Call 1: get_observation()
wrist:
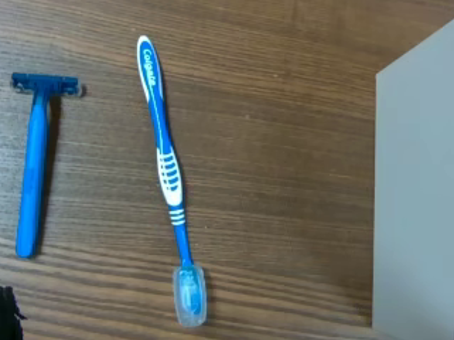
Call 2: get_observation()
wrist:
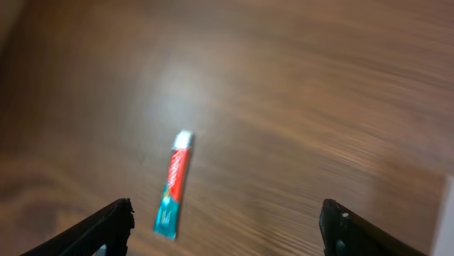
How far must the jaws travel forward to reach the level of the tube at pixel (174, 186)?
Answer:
182mm.
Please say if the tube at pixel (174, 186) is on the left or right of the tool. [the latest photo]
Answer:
Left.
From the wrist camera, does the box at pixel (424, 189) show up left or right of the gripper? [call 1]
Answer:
Right.
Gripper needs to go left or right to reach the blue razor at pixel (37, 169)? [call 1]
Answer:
Left.
